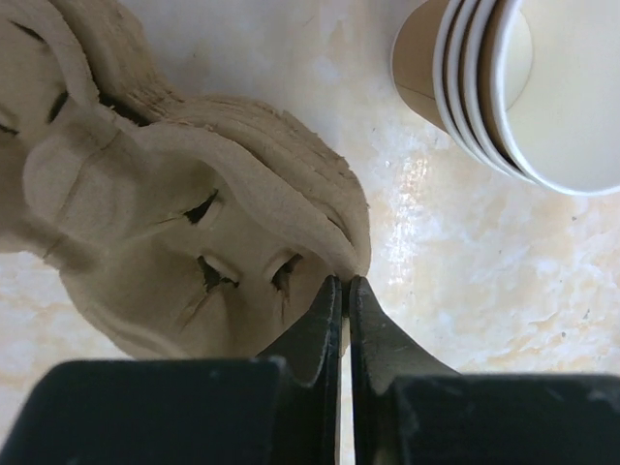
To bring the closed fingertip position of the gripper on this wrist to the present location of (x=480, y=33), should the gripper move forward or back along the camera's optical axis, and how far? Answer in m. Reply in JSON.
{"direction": "back", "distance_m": 0.023}

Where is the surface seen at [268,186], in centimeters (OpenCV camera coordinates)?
(-1.4, -1.6, 14.8)

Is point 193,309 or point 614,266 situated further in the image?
point 614,266

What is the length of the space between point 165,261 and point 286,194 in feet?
0.232

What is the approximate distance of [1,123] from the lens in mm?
168

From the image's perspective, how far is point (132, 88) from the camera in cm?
16.8

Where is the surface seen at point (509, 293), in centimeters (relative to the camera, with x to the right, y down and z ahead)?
(15.6, 4.7, 31.4)

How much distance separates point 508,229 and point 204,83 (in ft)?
0.732

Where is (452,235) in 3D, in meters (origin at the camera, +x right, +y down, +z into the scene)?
(0.101, 0.002, 0.287)

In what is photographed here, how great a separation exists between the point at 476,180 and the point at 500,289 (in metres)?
0.094

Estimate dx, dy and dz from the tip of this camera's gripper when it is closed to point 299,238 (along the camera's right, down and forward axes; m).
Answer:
(-0.017, -0.017, 0.002)

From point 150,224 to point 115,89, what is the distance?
53 millimetres

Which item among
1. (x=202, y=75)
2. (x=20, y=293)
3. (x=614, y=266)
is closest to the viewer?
(x=202, y=75)

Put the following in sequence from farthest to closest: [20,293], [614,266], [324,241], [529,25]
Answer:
[614,266] → [20,293] → [529,25] → [324,241]

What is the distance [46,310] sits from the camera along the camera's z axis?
260 mm

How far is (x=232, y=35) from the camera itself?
22.1cm

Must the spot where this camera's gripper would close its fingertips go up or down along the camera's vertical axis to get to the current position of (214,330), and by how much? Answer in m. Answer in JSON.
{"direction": "down", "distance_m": 0.022}

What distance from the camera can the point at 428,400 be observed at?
0.105ft

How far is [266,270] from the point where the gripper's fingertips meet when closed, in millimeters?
42

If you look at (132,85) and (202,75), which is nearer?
(132,85)

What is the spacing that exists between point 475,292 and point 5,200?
11.21 inches

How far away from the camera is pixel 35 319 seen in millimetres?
261

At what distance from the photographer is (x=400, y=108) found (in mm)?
248

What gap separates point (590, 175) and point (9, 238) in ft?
0.715

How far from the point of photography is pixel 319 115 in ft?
0.795

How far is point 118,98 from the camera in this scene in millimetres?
166

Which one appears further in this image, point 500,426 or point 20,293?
point 20,293
